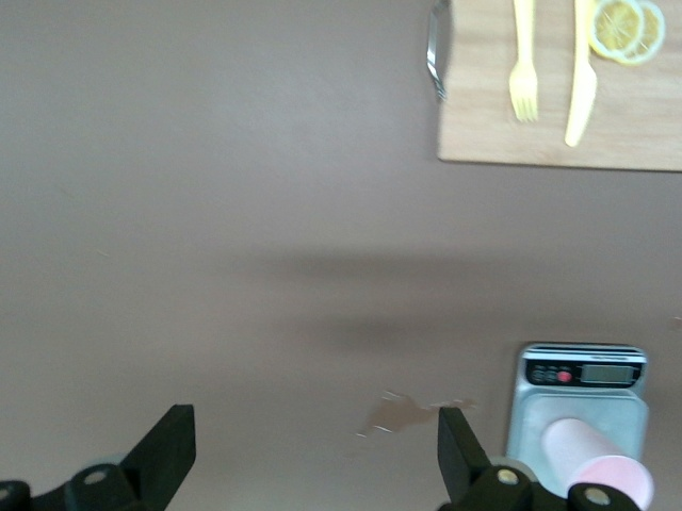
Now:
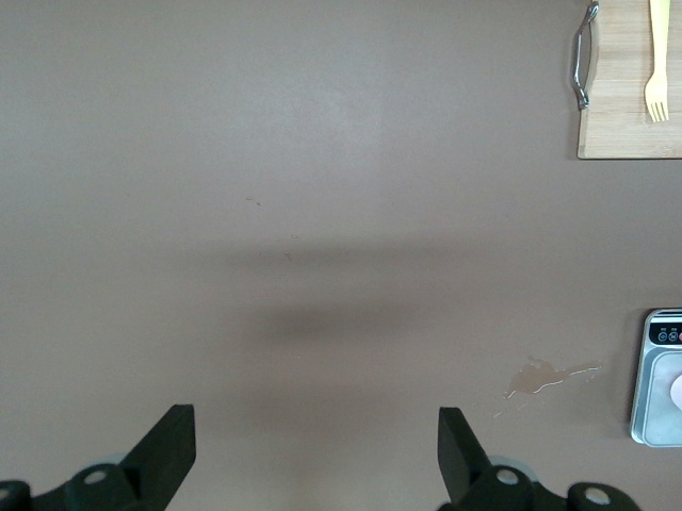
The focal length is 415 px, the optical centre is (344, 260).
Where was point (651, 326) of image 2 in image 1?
[526, 362]
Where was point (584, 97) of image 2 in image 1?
[442, 88]
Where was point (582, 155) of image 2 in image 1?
[441, 157]
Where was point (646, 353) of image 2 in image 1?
[520, 394]
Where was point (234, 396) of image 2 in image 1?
[47, 414]
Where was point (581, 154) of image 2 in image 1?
[440, 156]
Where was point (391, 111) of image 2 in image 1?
[215, 95]
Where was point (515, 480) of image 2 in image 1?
on the gripper
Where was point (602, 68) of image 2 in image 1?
[461, 54]
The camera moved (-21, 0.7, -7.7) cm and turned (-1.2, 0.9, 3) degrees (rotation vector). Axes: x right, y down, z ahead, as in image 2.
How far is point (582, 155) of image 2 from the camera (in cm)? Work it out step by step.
Match in image 1: (441, 157)
Lens distortion: small
Without the rotation = (441, 157) rotated by (1.2, -0.9, -3) degrees = (429, 143)
Parallax in x = 429 − 582 = -153 px
Pixels from centre = 429 − 344 = 85 px
Depth = (focal length × move right − pixels from centre × move ahead) ÷ parallax = (415 × (-21) − 85 × (-7.7)) ÷ (-153) = (-8715 − (-654.5)) ÷ (-153) = -8060.5 ÷ (-153) = 52.7 cm
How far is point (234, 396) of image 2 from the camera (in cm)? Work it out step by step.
Match in image 1: (47, 414)
Lens distortion: small
Without the rotation = (47, 414) rotated by (1.2, -0.9, -3) degrees = (48, 421)
Parallax in x = 48 − 234 = -186 px
Pixels from centre = 48 − 344 = -296 px
Depth = (focal length × move right − pixels from centre × move ahead) ÷ parallax = (415 × (-21) − (-296) × (-7.7)) ÷ (-186) = (-8715 − 2279.2) ÷ (-186) = -10994.2 ÷ (-186) = 59.1 cm
